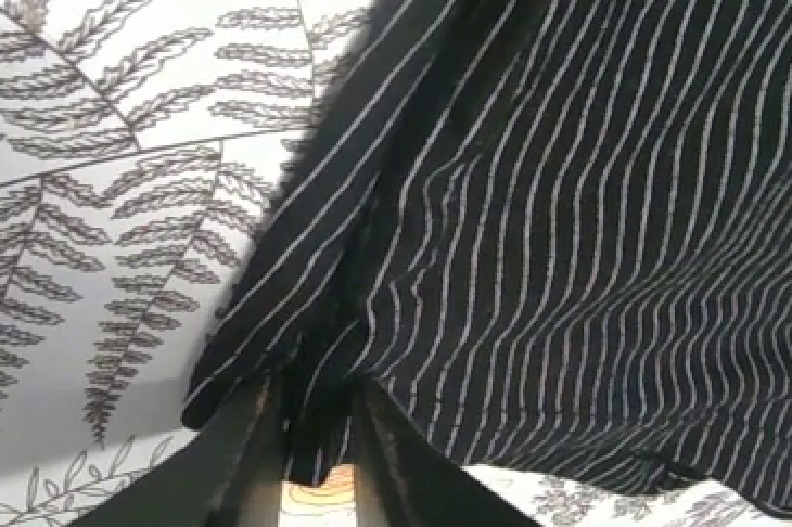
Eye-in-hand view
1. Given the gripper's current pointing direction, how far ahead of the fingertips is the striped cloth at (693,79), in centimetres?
Around 3.8 centimetres
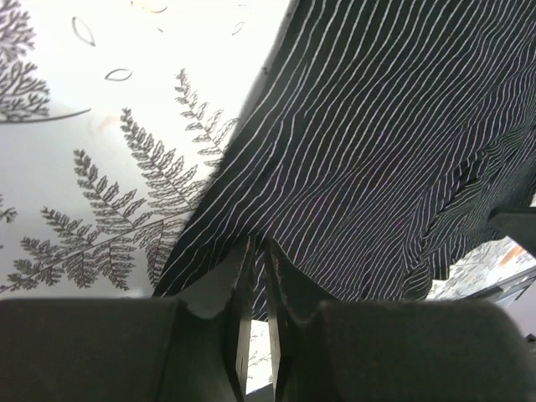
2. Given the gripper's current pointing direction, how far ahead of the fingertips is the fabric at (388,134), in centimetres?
Around 4.3 centimetres
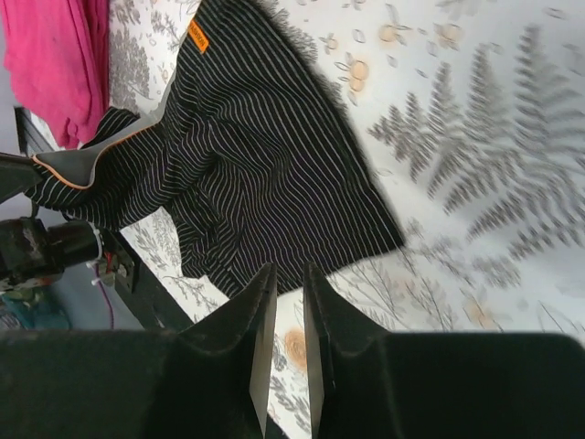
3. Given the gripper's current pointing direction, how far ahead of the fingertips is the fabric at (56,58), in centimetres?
Around 31.5 centimetres
